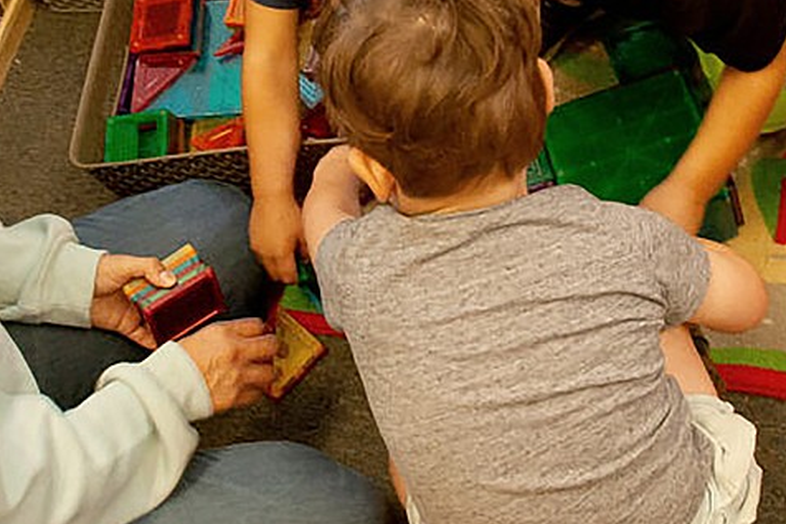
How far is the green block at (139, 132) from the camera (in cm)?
181.9
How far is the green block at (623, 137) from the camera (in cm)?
157.9
